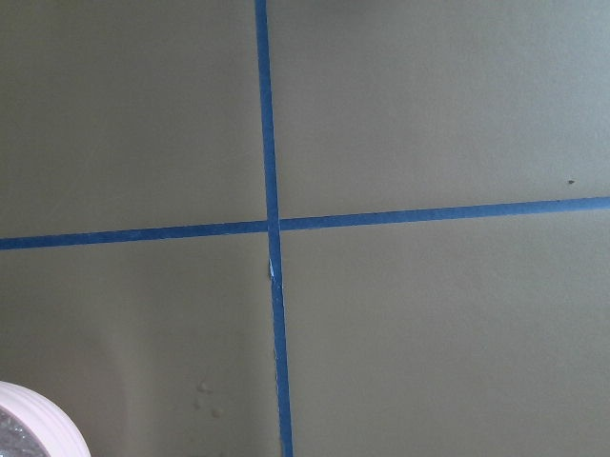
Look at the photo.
**Estimate the true distance between the point at x=184, y=377 and the point at x=265, y=156. Measure in centimetres. A rough figure will do. Just the number.**
20

**Is the point at x=265, y=156 nearer than 80cm to the camera or not? (yes/no)**
yes

**Quick sanity check: the point at x=104, y=47 more than 60cm out from the camera? (yes/no)**
no

**What's the camera depth reading for the point at x=77, y=119 in centimetres? A rough figure will do. Just the number.**
39

